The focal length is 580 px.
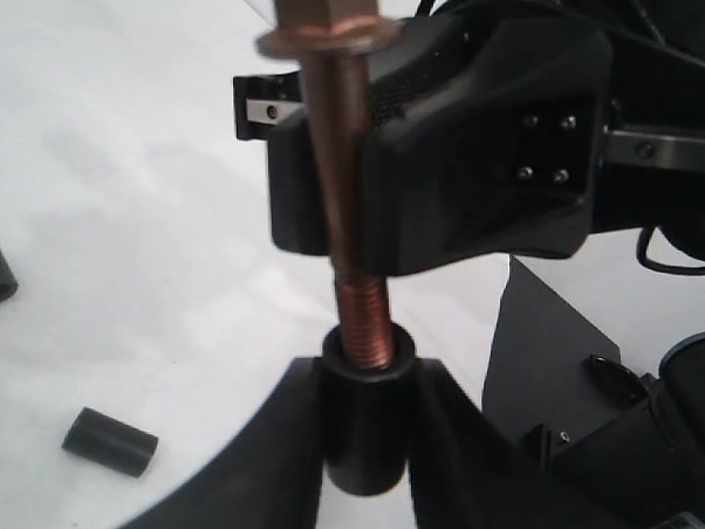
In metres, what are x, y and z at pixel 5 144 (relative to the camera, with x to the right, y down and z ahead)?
(-0.190, -0.066, 0.320)

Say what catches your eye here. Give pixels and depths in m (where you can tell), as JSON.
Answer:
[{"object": "sleeve", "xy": [363, 442], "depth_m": 0.105}, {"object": "upright bolt", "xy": [337, 162]}]

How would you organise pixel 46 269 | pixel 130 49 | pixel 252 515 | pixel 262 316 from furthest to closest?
pixel 130 49 > pixel 262 316 > pixel 46 269 > pixel 252 515

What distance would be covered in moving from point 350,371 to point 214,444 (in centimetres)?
20.0

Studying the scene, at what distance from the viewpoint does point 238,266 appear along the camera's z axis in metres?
0.366

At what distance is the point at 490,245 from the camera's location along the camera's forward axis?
107mm

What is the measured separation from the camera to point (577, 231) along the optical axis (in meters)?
0.114

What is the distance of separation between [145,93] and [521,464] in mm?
426

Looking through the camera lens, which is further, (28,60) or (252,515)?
(28,60)

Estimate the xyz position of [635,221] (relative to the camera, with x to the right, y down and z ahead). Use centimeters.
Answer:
(6.5, -1.0, 13.3)

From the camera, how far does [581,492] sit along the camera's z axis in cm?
37.2

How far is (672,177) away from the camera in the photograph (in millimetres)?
123

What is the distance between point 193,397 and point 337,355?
0.667 feet

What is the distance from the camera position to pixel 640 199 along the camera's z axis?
0.129 meters

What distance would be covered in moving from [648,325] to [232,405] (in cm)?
48.4

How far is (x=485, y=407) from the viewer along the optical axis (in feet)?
1.353

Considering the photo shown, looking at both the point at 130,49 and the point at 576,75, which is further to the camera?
the point at 130,49

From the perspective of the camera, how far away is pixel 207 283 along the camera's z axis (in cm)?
34.1
